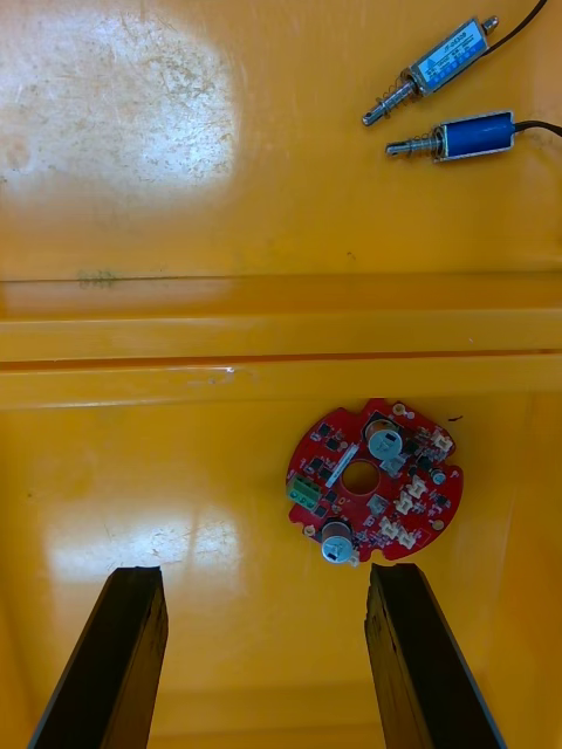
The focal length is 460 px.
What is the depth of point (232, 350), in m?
0.162
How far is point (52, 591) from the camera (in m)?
0.270
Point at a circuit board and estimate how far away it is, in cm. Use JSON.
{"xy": [412, 493], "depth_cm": 24.1}
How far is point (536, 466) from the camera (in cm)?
24.7
